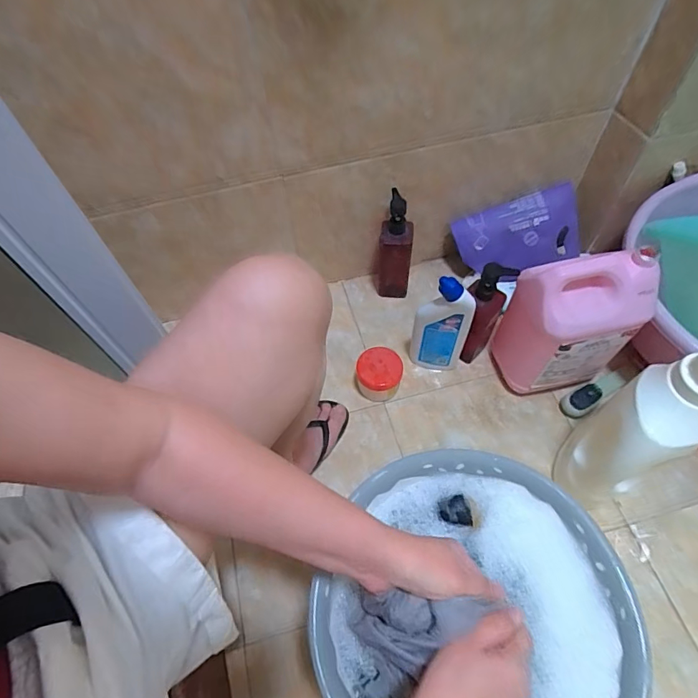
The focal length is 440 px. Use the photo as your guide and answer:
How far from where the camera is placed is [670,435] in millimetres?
461

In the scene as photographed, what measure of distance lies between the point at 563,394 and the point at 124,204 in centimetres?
68.1

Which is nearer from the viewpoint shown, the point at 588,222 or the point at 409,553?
the point at 409,553

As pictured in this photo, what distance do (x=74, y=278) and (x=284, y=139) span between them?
0.912ft

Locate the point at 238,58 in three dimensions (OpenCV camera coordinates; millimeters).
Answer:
(-101, -265, 403)

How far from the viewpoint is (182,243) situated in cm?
60.5

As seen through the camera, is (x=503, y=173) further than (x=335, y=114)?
Yes

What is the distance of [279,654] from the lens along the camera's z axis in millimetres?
560

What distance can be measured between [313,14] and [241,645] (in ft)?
2.330

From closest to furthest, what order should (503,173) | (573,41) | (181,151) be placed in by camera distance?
(181,151) < (573,41) < (503,173)

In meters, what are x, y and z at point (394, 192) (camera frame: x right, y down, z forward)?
(0.065, -0.221, 0.626)

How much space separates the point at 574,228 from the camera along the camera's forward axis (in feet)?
2.412

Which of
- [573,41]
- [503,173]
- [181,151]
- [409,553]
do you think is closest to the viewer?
[409,553]

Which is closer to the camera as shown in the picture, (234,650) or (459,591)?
(459,591)

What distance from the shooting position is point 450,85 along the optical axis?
1.796 ft

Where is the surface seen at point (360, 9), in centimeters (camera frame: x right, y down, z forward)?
(1.1, -32.6, 42.5)

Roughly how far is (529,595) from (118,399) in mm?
404

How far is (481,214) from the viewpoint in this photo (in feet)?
2.371

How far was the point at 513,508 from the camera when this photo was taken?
45.7 centimetres

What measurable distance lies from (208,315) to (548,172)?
608mm

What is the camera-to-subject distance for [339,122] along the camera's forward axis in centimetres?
53.0

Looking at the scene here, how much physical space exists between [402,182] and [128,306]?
41.5cm

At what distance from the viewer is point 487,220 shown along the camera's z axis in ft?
2.358
